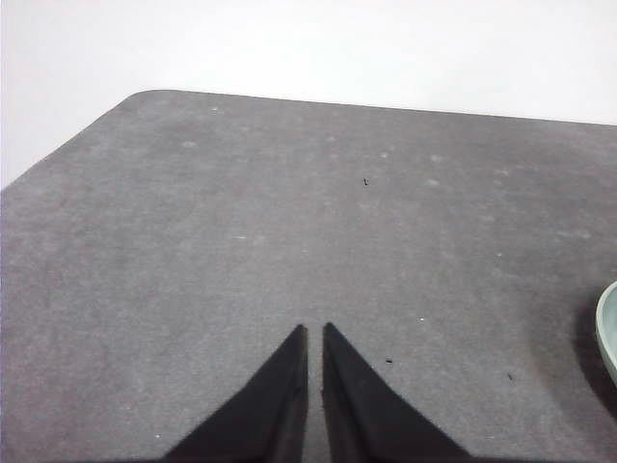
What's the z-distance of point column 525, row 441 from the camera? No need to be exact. 23 centimeters
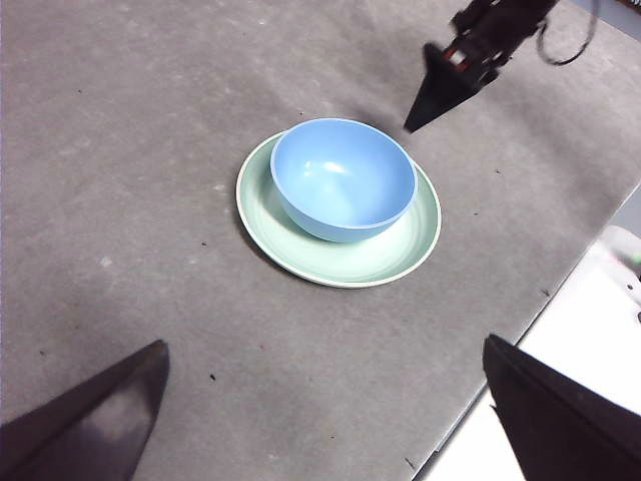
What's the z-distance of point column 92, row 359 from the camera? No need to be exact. 34 centimeters
